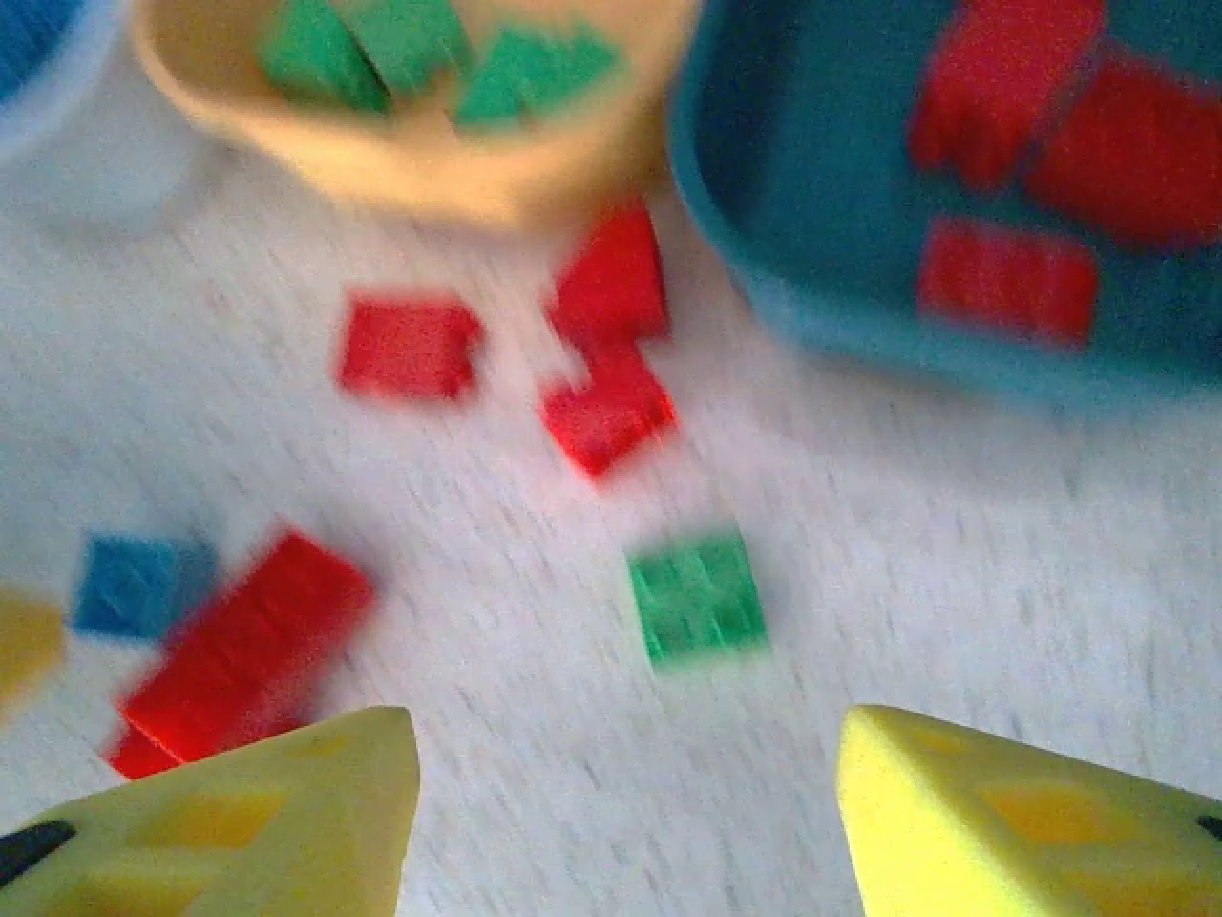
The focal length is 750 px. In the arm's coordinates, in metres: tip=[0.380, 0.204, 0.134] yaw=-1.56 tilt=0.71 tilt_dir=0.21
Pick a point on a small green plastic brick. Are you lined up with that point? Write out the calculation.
Small green plastic brick: pixel (695, 595)
Spot straight below the gripper: (697, 689)
Gap right in the image ≈ 0.002 m
Gap up in the image ≈ 0.025 m
Image right, in the arm's axes = (cos(yaw), sin(yaw)) = (cos(-1.56), sin(-1.56)) = (0.011, -1.000)
Image up, in the arm's axes = (-sin(yaw), cos(yaw)) = (1.000, 0.011)
Move = gap right × image right + gap up × image up = 0.002 × (0.011, -1.000) + 0.025 × (1.000, 0.011) = (0.025, -0.002) m
Target = tip + move = (0.380, 0.204) + (0.025, -0.002) = (0.405, 0.202) m
Distance to move = √(0.025² + (-0.002)²) = 0.025 m
Lined up (within 0.02 m)? 0.025 ≥ 0.02, so no
